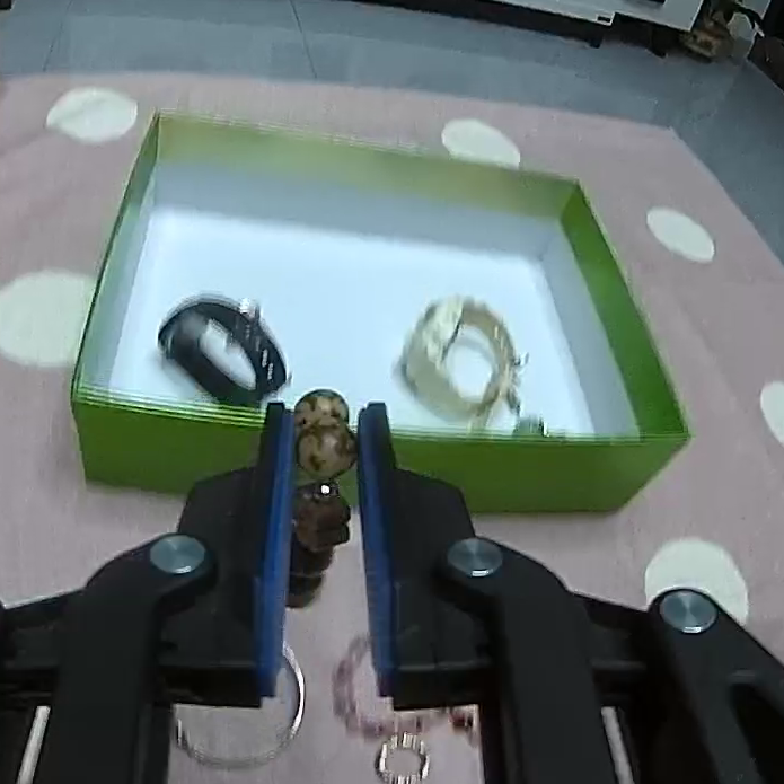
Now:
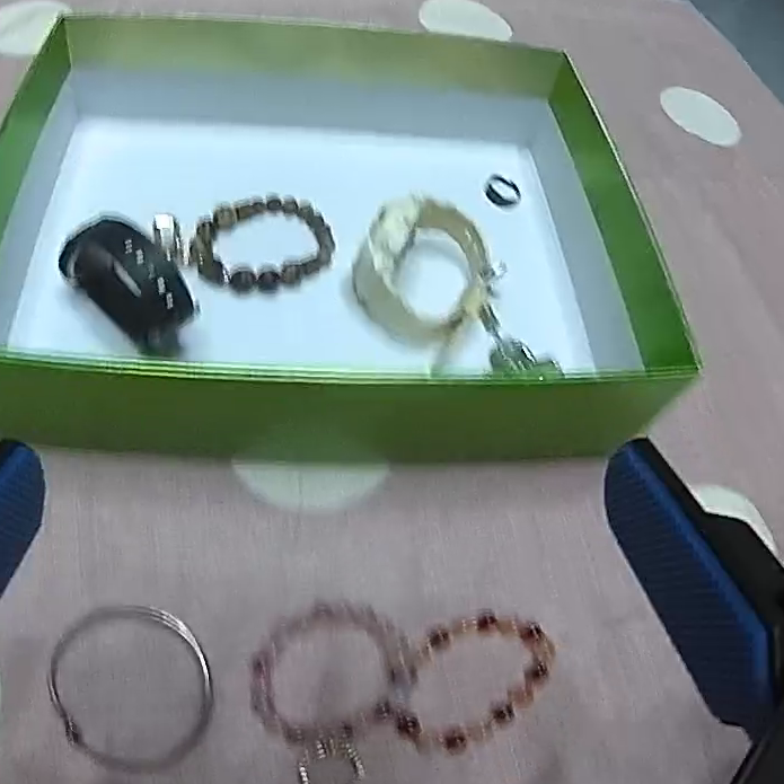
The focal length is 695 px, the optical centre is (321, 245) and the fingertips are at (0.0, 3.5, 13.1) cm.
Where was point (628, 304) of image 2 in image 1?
[628, 385]
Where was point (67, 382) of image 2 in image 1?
[185, 431]
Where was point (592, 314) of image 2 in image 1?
[595, 396]
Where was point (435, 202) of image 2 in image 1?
[473, 302]
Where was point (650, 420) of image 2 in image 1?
[645, 482]
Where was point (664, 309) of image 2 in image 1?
[659, 389]
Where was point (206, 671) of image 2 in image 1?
[299, 679]
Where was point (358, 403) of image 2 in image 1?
[418, 456]
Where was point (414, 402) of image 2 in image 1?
[460, 457]
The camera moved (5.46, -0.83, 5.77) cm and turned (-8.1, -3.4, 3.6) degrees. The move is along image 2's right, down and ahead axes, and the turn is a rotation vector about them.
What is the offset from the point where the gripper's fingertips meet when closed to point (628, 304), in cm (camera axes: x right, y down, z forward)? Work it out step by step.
In image 1: (628, 385)
Lens distortion: too large to triangulate
Depth by eye ≈ 28.0 cm
Right of the camera ≈ 13.3 cm
Down from the camera ≈ 2.5 cm
From the fingertips = (right, down, depth) - fingertips = (13.3, 2.5, 28.0) - (0.0, 3.5, 13.1) = (13.3, -1.0, 14.9) cm
Between the fingers? no
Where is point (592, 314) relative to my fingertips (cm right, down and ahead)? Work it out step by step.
In image 1: (595, 396)
Lens distortion: too large to triangulate
Depth by eye ≈ 31.2 cm
Right of the camera ≈ 12.9 cm
Down from the camera ≈ 3.3 cm
From the fingertips = (right, down, depth) - fingertips = (12.9, 3.3, 31.2) - (0.0, 3.5, 13.1) = (12.9, -0.2, 18.1) cm
Between the fingers? no
